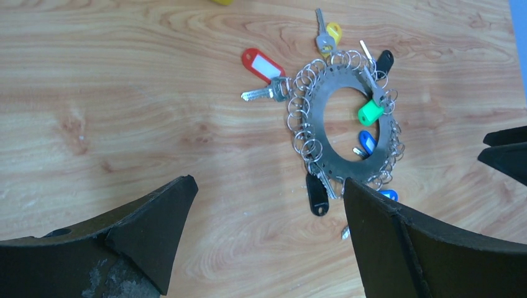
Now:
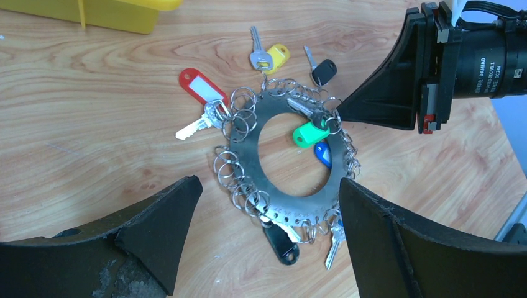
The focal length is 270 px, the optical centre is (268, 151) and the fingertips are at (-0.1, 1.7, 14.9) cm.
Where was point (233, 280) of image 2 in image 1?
[254, 238]
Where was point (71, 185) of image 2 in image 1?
[144, 124]
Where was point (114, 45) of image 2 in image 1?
[197, 11]
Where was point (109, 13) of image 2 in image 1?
out of view
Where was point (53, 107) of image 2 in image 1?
[141, 55]
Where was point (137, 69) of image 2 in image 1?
[212, 35]
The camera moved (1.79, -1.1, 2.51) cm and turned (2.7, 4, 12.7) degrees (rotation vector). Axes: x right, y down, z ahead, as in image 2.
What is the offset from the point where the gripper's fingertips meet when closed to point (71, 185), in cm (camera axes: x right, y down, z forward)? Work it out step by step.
Match in image 1: (144, 124)
Lens distortion: small
With the camera's turn undone = (144, 124) rotated by (-2.7, -4, -12.7) degrees = (119, 167)
Shift in x = 119 - 71 = 48 px
Pixels from centre = 119 - 268 = -149 px
Depth = (focal length × move right - pixels from centre × move ahead) / shift = (270 × 1.79 - (-149) × 2.51) / 48 = (483.3 - (-373.99)) / 48 = 857.29 / 48 = 17.9 cm
Right of the camera = (x - centre x) × depth / focal length = (71 - 268) × 17.9 / 270 = -13.1 cm
Down from the camera = (y - centre y) × depth / focal length = (185 - 151) × 17.9 / 270 = 2.3 cm
From the fingertips = (right, down, depth) - fingertips = (-13.1, 2.3, 17.9) - (-0.1, 1.7, 14.9) = (-13.0, 0.6, 3.0) cm
Between the fingers? no
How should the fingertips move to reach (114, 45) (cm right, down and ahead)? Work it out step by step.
Match in image 1: (197, 11)
Lens distortion: small
With the camera's turn undone = (197, 11) rotated by (-2.7, -4, -12.7) degrees = (150, 44)
Shift in x = 150 - 114 = 36 px
Pixels from centre = 150 - 268 = -118 px
Depth = (focal length × move right - pixels from centre × move ahead) / shift = (270 × 1.79 - (-118) × 2.51) / 36 = (483.3 - (-296.18)) / 36 = 779.48 / 36 = 21.7 cm
Right of the camera ≈ -12.6 cm
Down from the camera ≈ -8.6 cm
From the fingertips = (right, down, depth) - fingertips = (-12.6, -8.6, 21.7) - (-0.1, 1.7, 14.9) = (-12.5, -10.3, 6.8) cm
Between the fingers? no
